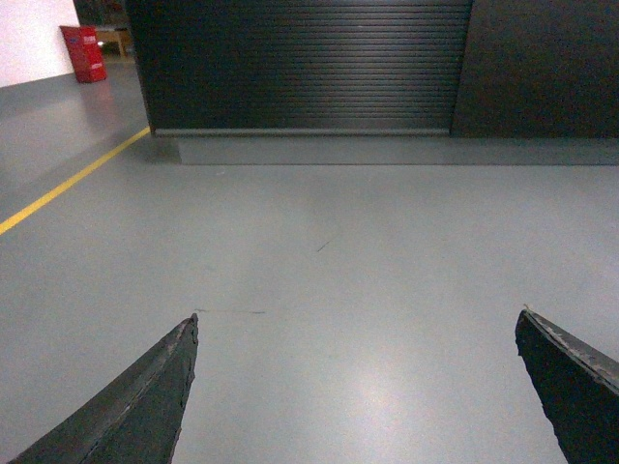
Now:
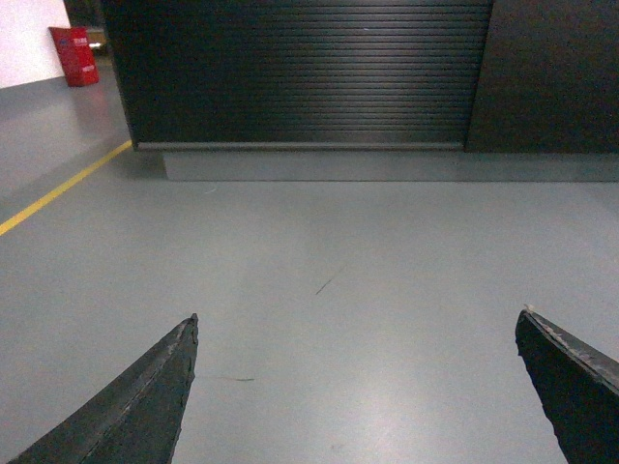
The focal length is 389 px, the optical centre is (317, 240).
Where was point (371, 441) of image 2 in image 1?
[361, 355]
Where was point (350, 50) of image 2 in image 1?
[347, 45]
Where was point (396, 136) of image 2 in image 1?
[388, 123]
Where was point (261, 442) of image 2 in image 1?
[272, 356]
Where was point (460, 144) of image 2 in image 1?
[446, 130]
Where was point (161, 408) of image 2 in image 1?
on the gripper
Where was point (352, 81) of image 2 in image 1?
[349, 73]
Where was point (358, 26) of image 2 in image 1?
[354, 23]
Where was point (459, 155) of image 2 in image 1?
[446, 140]
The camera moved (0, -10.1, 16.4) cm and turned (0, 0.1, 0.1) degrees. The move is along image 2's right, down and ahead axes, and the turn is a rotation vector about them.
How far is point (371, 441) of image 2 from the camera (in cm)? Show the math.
Match in image 1: (361, 355)
Lens distortion: small
With the camera's turn undone = (361, 355) rotated by (0, -0.1, -0.1) degrees = (361, 355)
Disparity in y = 355 - 441 = -86 px
Pixels from centre = 355 - 240 = 115 px
Depth = (focal length * move down - pixels from centre * move ahead) / disparity = (389 * (-10.1) - 115 * 16.4) / (-86) = (-3928.9 - 1886) / (-86) = -5814.9 / (-86) = 67.6 cm
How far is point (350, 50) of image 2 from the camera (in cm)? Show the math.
Match in image 1: (347, 45)
Lens distortion: small
With the camera's turn undone = (347, 45) rotated by (0, -0.1, -0.1) degrees = (346, 45)
Disparity in y = 45 - 50 = -5 px, too small to triangulate
Depth ≈ 136.6 cm
